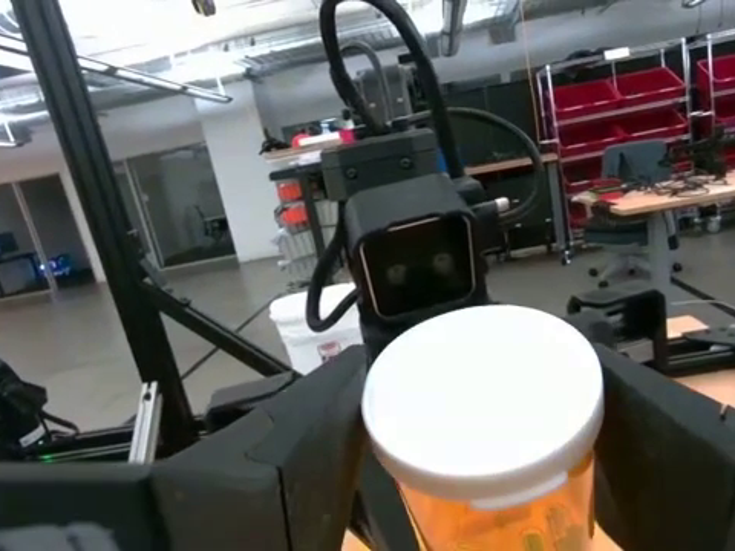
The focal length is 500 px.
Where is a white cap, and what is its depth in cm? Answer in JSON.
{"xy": [484, 401], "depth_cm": 8.7}
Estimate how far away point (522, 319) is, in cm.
10.1
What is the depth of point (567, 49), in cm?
464.5
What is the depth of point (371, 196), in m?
0.210
